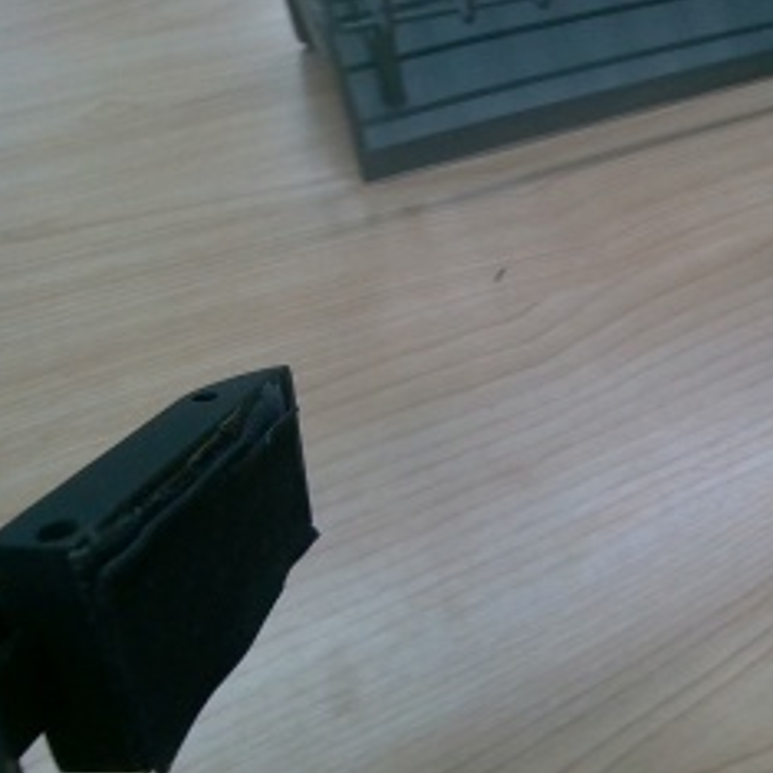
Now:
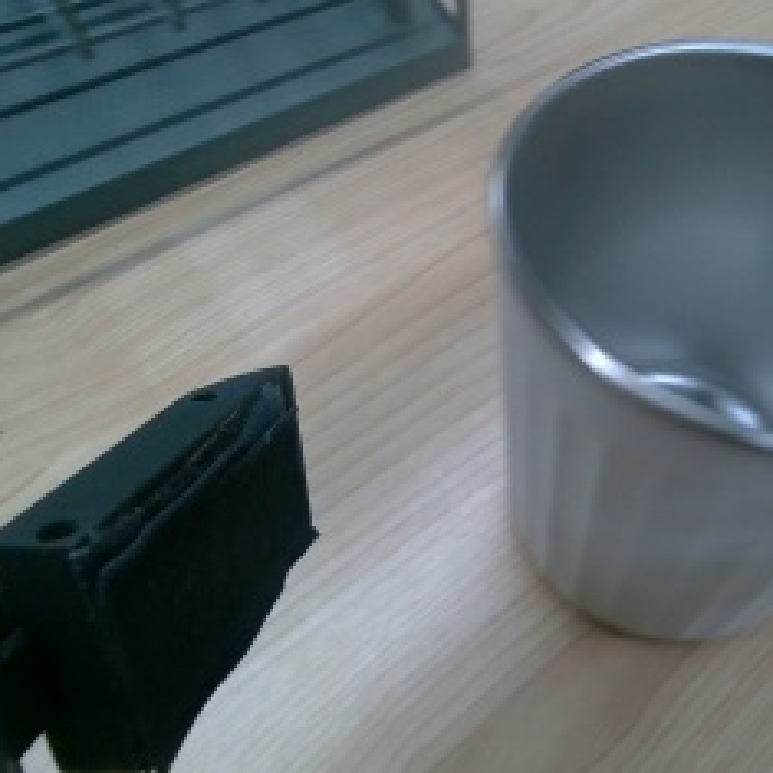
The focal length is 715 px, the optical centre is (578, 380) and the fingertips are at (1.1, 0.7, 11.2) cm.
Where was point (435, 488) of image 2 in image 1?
out of view
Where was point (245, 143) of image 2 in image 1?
[676, 85]
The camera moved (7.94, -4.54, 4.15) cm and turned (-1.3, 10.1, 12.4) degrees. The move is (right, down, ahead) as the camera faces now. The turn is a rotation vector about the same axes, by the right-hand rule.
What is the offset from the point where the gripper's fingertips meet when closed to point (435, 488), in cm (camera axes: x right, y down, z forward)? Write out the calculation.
Same point in image 1: out of view, so can't triangulate
Depth ≈ 18.7 cm
Right of the camera = (x - centre x) × depth / focal length = (435 - 578) × 18.7 / 715 = -3.7 cm
Down from the camera = (y - centre y) × depth / focal length = (488 - 380) × 18.7 / 715 = 2.8 cm
From the fingertips = (right, down, depth) - fingertips = (-3.7, 2.8, 18.7) - (1.1, 0.7, 11.2) = (-4.8, 2.1, 7.5) cm
Would closing now pinch that exact spot? no
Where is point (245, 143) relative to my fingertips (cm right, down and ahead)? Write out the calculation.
Same point in image 1: (676, 85)
Lens distortion: small
Corrected for the turn = (676, 85) rotated by (1.3, -10.1, -12.4) degrees = (483, 65)
Disparity in x = 483 - 245 = 238 px
Pixels from centre = 483 - 578 = -95 px
Depth = (focal length × move right - pixels from centre × move ahead) / disparity = (715 × 7.94 - (-95) × 4.15) / 238 = (5677.1 - (-394.25)) / 238 = 6071.35 / 238 = 25.5 cm
Right of the camera = (x - centre x) × depth / focal length = (245 - 578) × 25.5 / 715 = -11.9 cm
Down from the camera = (y - centre y) × depth / focal length = (143 - 380) × 25.5 / 715 = -8.5 cm
From the fingertips = (right, down, depth) - fingertips = (-11.9, -8.5, 25.5) - (1.1, 0.7, 11.2) = (-13.0, -9.2, 14.3) cm
Would closing now pinch that exact spot? no
